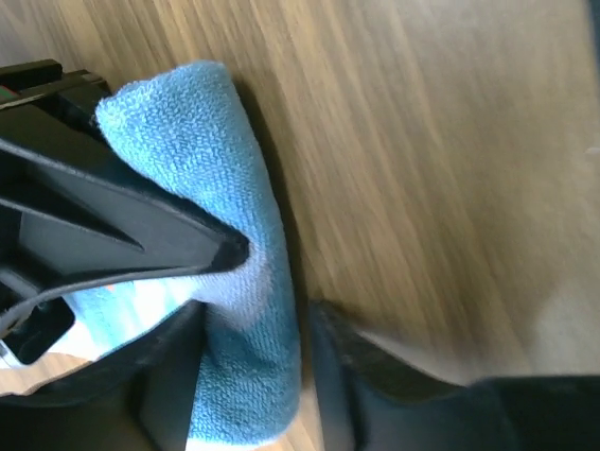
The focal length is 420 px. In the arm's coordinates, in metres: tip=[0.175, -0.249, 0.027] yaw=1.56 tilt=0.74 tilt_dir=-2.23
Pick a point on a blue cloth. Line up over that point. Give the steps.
Blue cloth: pixel (178, 126)
Where the gripper would land: (256, 305)
Offset right in the image ~ -0.012 m
Offset up in the image ~ 0.063 m
Image right, in the arm's axes = (cos(yaw), sin(yaw)) = (cos(1.56), sin(1.56)) = (0.011, 1.000)
Image up, in the arm's axes = (-sin(yaw), cos(yaw)) = (-1.000, 0.011)
Move = offset right * image right + offset up * image up = -0.012 * (0.011, 1.000) + 0.063 * (-1.000, 0.011) = (-0.063, -0.011) m
New position = tip + move = (0.175, -0.249) + (-0.063, -0.011) = (0.112, -0.260) m
Length of the move = sqrt((-0.063)**2 + (-0.011)**2) = 0.064 m
Lined up already (within 0.02 m)? 0.064 >= 0.02, so no
